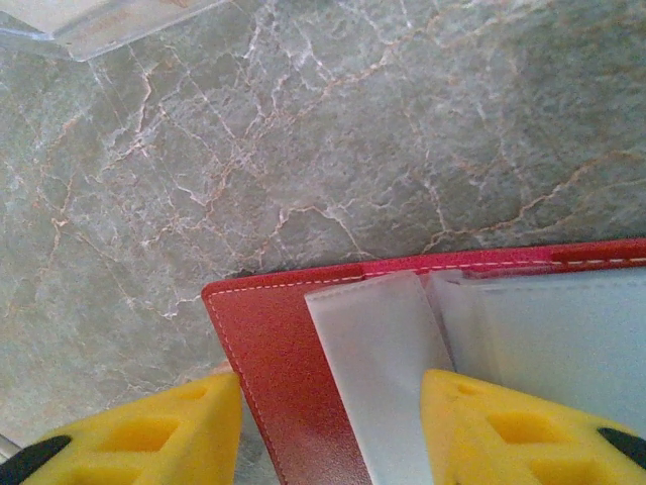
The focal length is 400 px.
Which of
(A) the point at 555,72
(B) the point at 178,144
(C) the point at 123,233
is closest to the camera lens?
(A) the point at 555,72

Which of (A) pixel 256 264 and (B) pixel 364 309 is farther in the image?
(A) pixel 256 264

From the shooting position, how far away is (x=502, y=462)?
5.6 centimetres

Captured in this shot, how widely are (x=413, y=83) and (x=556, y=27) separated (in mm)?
25

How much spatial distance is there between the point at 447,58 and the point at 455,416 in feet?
0.217

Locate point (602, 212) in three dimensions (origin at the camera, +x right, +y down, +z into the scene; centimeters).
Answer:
(5.0, -0.5, 7.0)

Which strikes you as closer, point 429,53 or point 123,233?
point 429,53

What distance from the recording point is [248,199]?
0.114 meters

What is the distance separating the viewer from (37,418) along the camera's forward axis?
332 mm

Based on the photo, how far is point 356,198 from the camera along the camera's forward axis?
0.095 meters

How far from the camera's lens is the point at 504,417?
0.232 feet

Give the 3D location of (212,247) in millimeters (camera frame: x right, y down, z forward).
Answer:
(-38, 3, 130)

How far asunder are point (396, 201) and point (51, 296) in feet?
0.706

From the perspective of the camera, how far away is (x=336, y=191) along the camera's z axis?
0.097 metres

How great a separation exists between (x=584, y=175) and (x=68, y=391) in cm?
31.7

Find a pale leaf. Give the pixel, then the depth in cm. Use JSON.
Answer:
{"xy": [379, 374], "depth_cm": 9.8}

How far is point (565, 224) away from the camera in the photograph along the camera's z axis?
74 mm

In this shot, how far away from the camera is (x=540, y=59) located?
0.067 m
